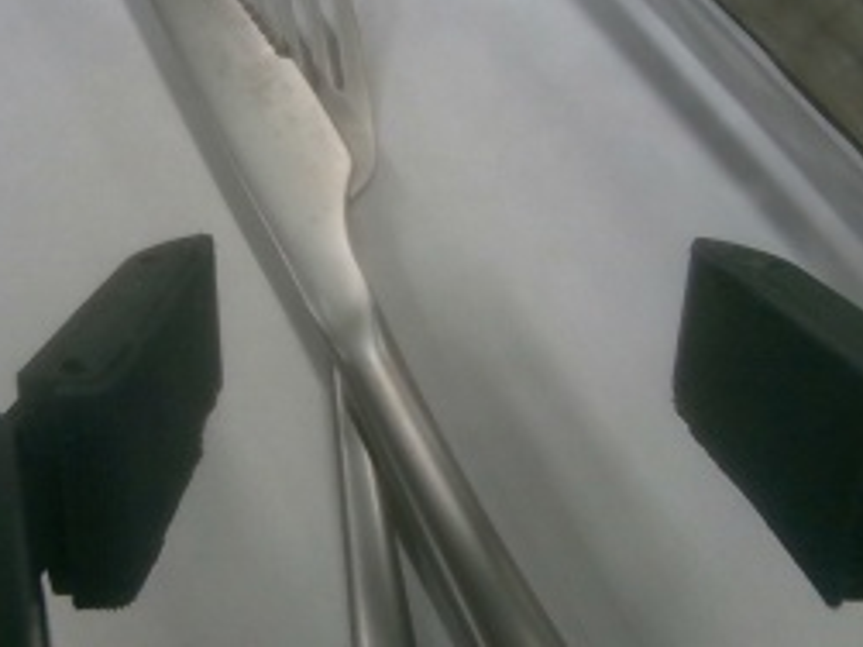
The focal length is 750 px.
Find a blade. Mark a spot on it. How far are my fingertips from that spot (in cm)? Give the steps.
Where the fingertips would meet: pixel (439, 291), depth ≈ 11.2 cm
Blade: pixel (283, 139), depth ≈ 14.2 cm
Ahead = object depth - fingertip depth = 14.2 - 11.2 = 3.0 cm
Right of the fingertips ≈ -2.7 cm
Down from the fingertips ≈ -2.7 cm
Total distance = √(ahead² + right² + down²) = √(3.0² + (-2.7)² + (-2.7)²) = 4.9 cm
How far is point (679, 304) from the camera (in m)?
0.144
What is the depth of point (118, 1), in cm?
17.0
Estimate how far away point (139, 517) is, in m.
0.072
